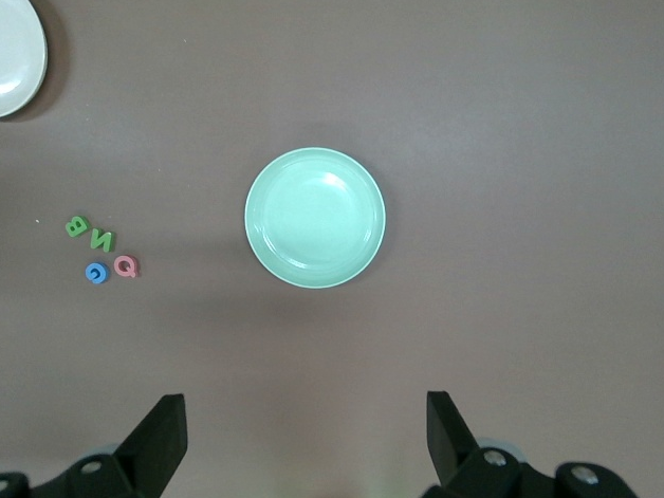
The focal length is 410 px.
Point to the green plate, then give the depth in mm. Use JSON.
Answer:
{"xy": [315, 217], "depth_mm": 597}

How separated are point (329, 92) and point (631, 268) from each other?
502 mm

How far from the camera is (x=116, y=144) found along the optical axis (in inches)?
23.54

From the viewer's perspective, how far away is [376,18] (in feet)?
1.811

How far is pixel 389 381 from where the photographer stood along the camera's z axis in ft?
2.079

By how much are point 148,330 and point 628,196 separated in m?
0.739

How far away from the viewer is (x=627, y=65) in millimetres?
542

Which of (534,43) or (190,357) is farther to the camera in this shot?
(190,357)

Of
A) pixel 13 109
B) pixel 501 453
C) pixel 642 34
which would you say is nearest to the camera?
pixel 501 453

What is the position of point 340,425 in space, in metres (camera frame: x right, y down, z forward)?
(0.014, 0.283, 0.651)

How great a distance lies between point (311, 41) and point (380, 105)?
0.128m

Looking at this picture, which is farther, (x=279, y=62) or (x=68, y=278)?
(x=68, y=278)

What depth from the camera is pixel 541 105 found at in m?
0.557

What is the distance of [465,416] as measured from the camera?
25.05 inches

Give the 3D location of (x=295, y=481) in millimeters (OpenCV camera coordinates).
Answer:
(-61, 386, 672)

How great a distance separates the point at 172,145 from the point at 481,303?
1.673ft

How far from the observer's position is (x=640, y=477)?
63.6 centimetres

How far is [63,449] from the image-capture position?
27.09 inches
